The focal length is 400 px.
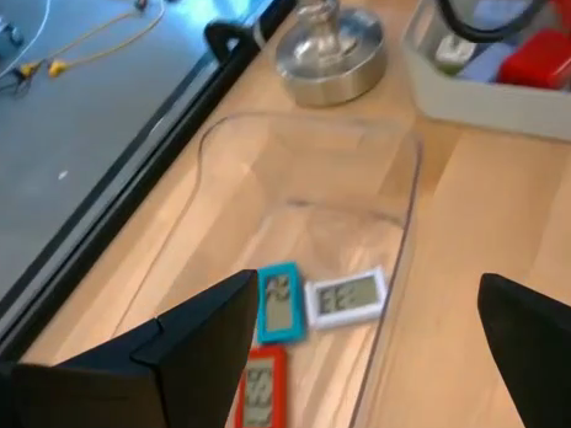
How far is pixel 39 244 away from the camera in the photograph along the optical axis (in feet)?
5.88

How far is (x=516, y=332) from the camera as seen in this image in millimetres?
81

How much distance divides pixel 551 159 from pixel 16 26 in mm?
3744

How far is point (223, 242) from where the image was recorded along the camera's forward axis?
1.276 feet

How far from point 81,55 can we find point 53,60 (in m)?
0.22

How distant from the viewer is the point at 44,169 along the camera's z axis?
2.07 m

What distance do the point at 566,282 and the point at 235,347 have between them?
278 mm

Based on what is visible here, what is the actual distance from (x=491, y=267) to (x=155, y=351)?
0.29 meters

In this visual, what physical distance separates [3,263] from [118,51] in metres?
1.37

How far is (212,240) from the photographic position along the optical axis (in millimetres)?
395

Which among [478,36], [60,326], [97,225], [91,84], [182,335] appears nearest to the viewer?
[182,335]

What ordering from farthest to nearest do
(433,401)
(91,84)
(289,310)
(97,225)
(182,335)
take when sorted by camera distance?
(91,84) → (97,225) → (289,310) → (433,401) → (182,335)

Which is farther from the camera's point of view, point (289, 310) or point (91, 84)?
point (91, 84)

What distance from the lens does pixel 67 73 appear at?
2.52 m

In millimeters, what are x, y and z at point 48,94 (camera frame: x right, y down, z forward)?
(-1354, -691, 2450)

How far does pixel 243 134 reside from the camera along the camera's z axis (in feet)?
1.51

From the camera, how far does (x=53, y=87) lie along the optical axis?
2.47 m

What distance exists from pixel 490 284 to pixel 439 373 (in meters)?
0.20

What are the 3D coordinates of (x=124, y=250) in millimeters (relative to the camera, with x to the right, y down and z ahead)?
(-162, 37, 426)

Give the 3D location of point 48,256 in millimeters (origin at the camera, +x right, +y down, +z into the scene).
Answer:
(-961, 175, 1732)

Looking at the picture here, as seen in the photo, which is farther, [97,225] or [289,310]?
[97,225]

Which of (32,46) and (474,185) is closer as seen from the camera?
(474,185)

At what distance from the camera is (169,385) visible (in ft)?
0.21
